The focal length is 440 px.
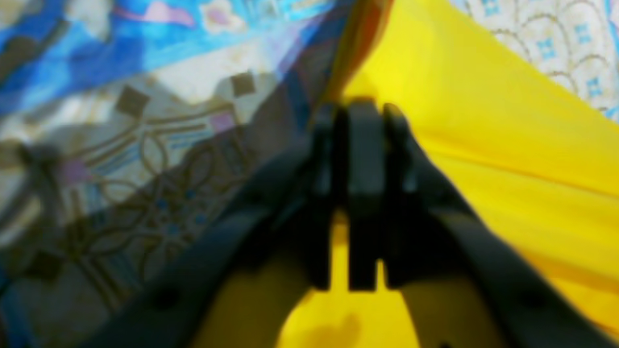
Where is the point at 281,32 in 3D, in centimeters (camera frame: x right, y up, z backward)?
(-0.9, 5.0, -15.4)

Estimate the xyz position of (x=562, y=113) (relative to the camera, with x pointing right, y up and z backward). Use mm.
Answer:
(115, 27, -185)

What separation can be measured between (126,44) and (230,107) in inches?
1.41

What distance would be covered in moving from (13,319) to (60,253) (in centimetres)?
2.1

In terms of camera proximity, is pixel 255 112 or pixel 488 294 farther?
pixel 255 112

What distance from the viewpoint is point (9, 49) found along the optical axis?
129 millimetres

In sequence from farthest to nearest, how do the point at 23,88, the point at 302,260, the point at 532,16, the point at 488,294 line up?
the point at 532,16
the point at 23,88
the point at 302,260
the point at 488,294

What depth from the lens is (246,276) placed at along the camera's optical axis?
0.077 meters

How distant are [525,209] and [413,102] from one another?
71 mm

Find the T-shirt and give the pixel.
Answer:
(560, 188)

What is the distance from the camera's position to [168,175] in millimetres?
147

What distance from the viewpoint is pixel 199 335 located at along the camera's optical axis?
6.3 centimetres

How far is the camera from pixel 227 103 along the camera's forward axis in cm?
15.1

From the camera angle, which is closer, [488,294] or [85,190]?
[488,294]

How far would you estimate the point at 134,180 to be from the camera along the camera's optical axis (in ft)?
0.470

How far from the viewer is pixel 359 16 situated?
6.11 inches

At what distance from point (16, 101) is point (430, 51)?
129mm

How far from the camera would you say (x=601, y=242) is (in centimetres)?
19.2
